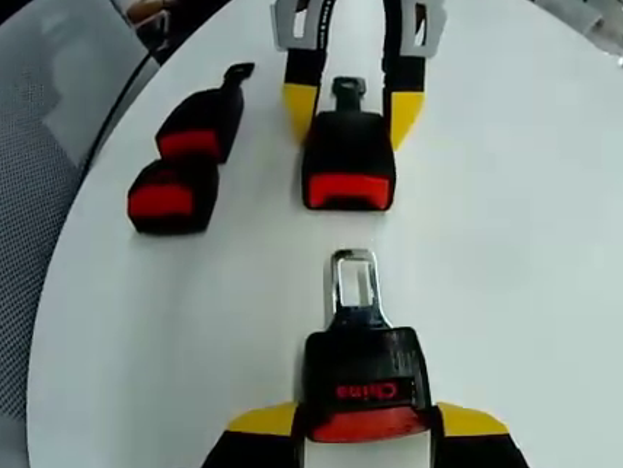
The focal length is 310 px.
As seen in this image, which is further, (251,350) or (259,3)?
(259,3)

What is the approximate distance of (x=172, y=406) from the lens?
126 mm

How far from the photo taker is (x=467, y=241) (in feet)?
0.549

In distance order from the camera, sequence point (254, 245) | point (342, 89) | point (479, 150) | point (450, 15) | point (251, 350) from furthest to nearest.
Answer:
point (450, 15), point (342, 89), point (479, 150), point (254, 245), point (251, 350)

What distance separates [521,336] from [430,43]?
18.1cm

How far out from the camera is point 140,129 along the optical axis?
24.8cm

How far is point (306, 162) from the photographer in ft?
0.561

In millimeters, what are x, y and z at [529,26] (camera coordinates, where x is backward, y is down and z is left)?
(-494, -537, -505)

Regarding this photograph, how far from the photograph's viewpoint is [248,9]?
1.456 feet

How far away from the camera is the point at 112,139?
24.6 cm

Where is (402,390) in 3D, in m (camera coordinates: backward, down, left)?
(-0.103, 0.059, -0.033)

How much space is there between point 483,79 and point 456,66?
1.44 inches

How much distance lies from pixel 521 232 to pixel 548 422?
12.2 cm

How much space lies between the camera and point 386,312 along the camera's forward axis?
147mm

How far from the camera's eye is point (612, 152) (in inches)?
9.00

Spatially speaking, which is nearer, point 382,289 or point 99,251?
point 382,289

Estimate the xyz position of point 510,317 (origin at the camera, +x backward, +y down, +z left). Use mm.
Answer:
(-140, 45, -108)

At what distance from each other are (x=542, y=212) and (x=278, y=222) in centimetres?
18.5

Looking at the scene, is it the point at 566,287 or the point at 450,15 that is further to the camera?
the point at 450,15

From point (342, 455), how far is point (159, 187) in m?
0.168

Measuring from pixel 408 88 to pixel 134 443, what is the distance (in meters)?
0.258

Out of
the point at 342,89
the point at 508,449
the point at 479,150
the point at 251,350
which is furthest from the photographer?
the point at 342,89

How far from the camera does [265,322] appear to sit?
148 millimetres
